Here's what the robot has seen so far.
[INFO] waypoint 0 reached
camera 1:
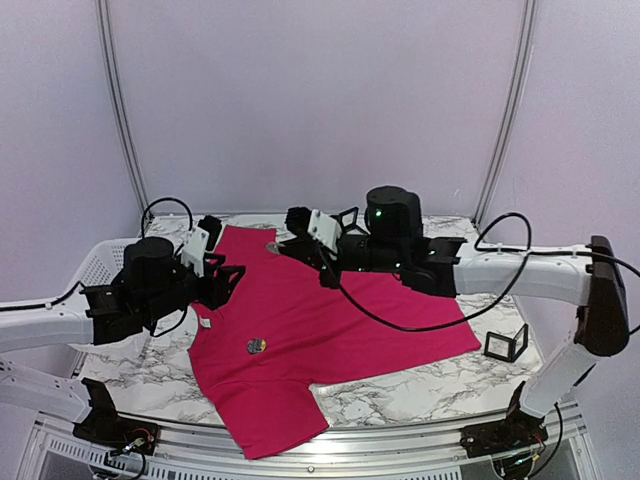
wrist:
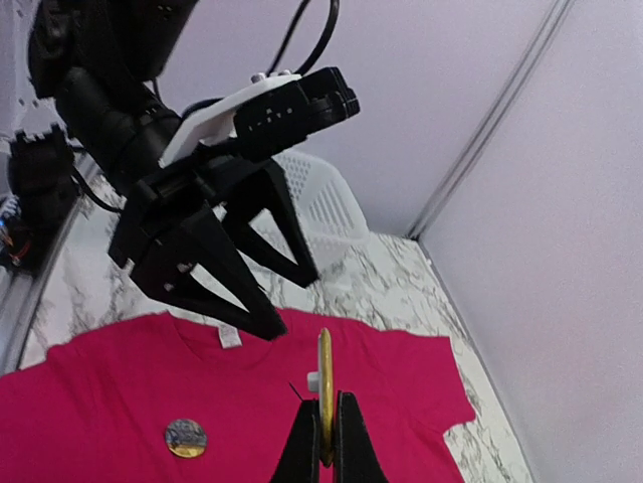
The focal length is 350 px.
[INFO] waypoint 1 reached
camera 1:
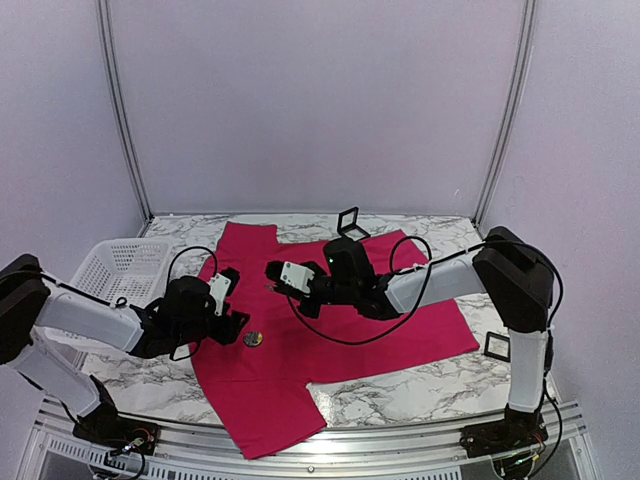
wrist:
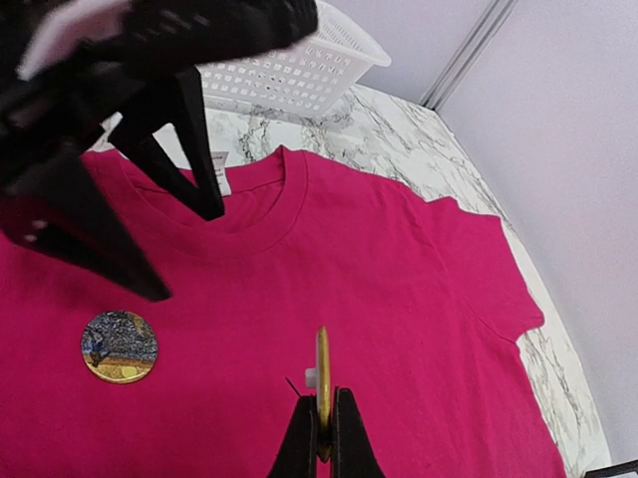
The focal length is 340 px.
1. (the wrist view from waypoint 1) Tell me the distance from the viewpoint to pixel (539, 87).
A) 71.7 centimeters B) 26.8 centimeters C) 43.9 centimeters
C)
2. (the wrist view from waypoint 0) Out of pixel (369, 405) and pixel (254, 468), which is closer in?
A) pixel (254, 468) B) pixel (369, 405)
A)
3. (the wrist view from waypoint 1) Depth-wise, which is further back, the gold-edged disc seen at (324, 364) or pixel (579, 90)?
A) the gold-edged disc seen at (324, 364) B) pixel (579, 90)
B)
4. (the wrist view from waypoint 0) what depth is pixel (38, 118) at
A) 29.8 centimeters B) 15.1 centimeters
A)
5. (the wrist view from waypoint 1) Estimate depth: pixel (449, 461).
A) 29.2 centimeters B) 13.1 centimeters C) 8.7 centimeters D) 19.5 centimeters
D)
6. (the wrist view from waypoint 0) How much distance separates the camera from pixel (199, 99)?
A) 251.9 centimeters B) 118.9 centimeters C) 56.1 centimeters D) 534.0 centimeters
C)
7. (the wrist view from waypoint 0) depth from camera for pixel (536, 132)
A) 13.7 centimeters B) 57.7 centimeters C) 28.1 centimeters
B)
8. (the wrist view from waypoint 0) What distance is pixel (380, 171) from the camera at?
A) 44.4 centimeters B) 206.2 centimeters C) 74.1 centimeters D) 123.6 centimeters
C)
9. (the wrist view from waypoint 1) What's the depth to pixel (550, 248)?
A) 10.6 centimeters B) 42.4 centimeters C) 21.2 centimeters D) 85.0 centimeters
B)
